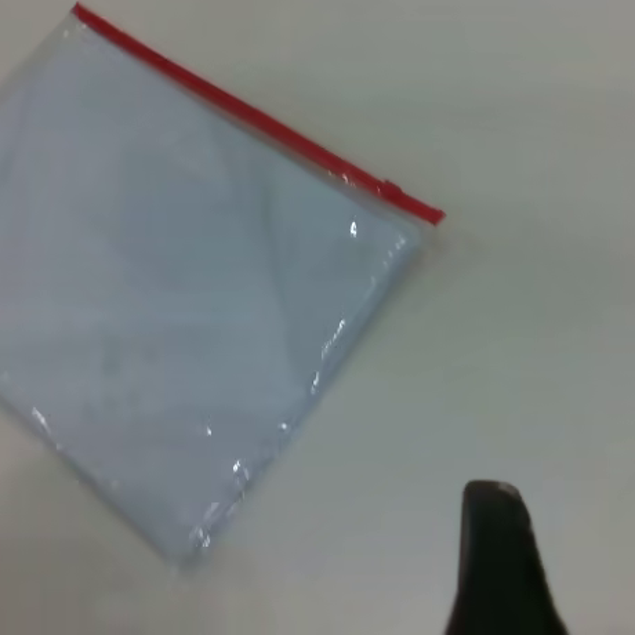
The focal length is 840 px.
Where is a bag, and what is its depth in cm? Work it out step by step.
Position in the image: (151, 318)
Endpoints: (21, 420), (246, 102)
Span in the image = sqrt((246 - 21)**2 + (420 - 102)**2) = 390 px
Actual span ~ 23.7 cm
Depth = focal length * actual span / span in the image = 840 * 23.7 / 390 = 51.0 cm
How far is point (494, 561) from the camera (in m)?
0.098
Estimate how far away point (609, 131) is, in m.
0.485
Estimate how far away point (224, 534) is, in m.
0.438
